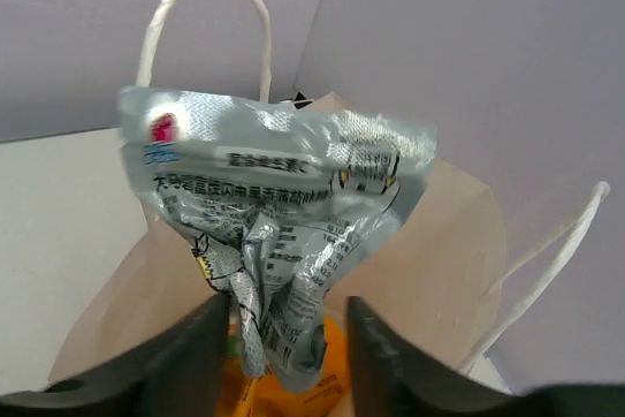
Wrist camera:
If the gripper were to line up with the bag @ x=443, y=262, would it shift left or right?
Right
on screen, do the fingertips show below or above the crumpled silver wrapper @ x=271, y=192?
Below
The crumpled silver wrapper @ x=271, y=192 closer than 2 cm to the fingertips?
No
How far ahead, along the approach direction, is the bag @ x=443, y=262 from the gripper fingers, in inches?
About 3.9 in
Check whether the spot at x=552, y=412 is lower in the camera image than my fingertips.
Yes
